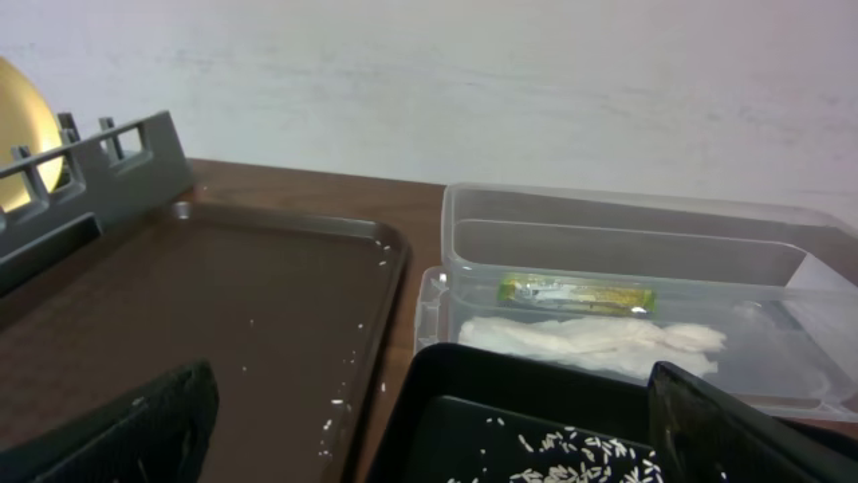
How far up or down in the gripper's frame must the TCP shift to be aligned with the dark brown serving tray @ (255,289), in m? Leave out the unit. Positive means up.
-0.130
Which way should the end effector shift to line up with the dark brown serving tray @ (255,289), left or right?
left
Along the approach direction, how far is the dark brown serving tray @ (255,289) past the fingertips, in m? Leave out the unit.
0.261
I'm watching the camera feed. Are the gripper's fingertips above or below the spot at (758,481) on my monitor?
above
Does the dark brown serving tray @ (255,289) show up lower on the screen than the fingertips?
no
